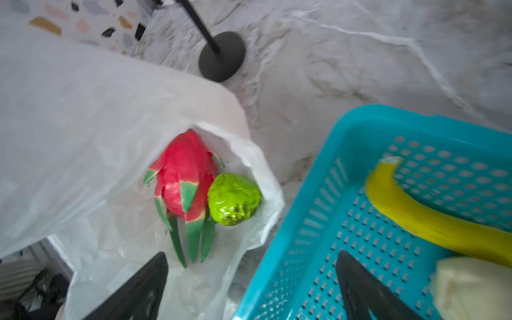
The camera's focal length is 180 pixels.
Q: If the gripper shifted slightly left, as seen from its camera, would its distance to the yellow banana at pixel (463, 234) become larger or smaller?
A: larger
Q: Sweeping your eyes left to right across the picture, which one do you see second, the red dragon fruit at pixel (184, 168) or the yellow banana at pixel (463, 234)?
A: the yellow banana
